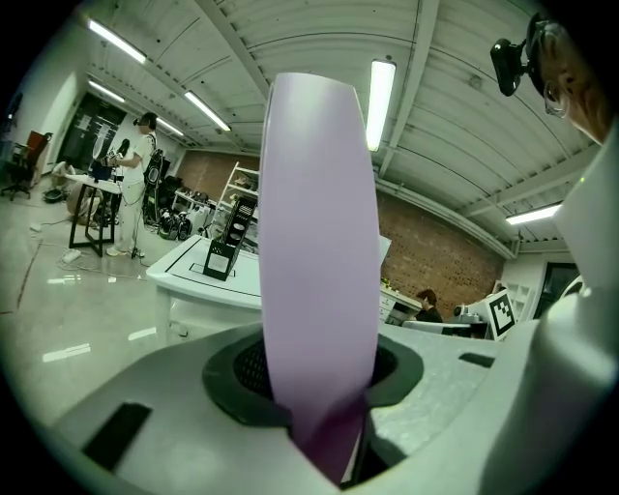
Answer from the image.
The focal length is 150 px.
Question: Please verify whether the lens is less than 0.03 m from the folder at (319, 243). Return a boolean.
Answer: false

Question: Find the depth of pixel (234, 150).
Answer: 3.96 m

